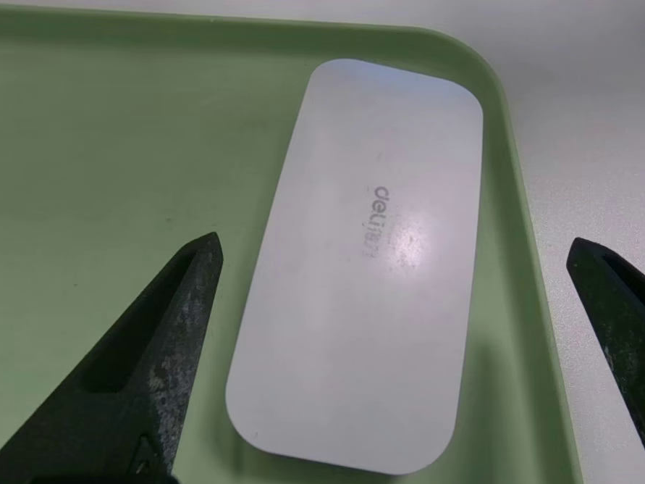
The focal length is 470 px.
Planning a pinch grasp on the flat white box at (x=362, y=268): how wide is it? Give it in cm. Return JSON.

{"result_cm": 6.0}

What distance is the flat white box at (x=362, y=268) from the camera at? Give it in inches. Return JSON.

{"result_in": 5.1}

